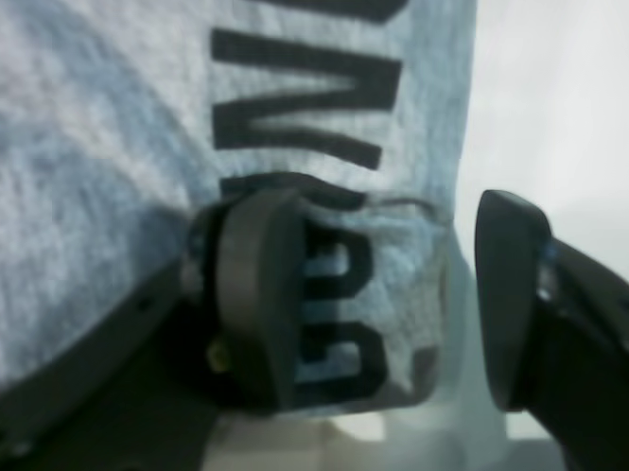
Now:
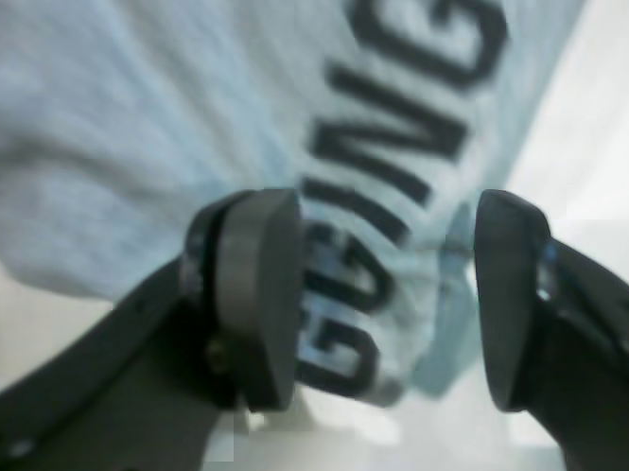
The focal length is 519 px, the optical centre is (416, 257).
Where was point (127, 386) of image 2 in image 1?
on the gripper
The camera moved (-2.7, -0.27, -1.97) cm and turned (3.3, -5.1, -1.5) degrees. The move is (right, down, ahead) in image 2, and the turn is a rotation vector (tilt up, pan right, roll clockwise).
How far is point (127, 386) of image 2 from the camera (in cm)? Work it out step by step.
Same point in image 1: it moves with the camera, so can't triangulate
Depth ≈ 6.6 cm
